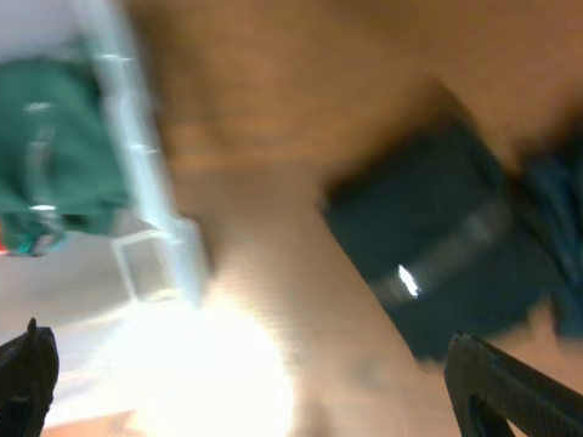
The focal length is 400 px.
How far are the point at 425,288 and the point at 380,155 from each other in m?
0.115

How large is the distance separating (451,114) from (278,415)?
0.308 m

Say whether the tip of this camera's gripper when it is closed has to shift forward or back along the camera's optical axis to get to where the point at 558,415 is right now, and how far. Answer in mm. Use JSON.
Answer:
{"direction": "back", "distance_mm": 29}

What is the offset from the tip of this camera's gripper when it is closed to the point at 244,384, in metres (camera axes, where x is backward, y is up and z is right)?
(-0.267, -0.119, -0.034)

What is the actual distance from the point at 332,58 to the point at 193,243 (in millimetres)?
198

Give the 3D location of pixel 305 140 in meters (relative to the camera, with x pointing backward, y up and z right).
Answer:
(-0.341, 0.067, 0.011)

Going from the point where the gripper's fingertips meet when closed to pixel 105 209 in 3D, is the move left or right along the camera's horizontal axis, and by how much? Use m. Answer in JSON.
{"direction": "left", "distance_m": 0.141}

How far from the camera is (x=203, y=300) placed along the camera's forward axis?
1.154ft

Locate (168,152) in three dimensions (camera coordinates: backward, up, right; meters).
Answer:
(-0.336, 0.058, -0.108)

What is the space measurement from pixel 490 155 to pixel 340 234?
12.3cm

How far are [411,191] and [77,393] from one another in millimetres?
352

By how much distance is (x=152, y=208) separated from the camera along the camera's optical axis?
0.216 meters

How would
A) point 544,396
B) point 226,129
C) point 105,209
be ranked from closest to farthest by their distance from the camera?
point 544,396, point 105,209, point 226,129

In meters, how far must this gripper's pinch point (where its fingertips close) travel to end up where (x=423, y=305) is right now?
0.256

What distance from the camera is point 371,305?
0.359m

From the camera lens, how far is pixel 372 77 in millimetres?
339

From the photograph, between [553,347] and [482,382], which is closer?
[482,382]

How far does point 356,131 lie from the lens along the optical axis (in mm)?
343

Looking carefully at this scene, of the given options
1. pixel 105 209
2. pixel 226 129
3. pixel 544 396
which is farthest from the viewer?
pixel 226 129

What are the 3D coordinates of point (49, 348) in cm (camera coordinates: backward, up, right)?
(-8.7, -3.1, -5.7)

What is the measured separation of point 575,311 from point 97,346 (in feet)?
1.345

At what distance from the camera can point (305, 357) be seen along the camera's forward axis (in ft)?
1.186

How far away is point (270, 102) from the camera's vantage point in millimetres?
336

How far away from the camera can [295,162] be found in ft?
1.125

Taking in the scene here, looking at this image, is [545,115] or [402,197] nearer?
[402,197]

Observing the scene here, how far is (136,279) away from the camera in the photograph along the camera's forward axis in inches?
13.62

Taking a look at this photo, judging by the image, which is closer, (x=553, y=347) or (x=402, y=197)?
(x=402, y=197)
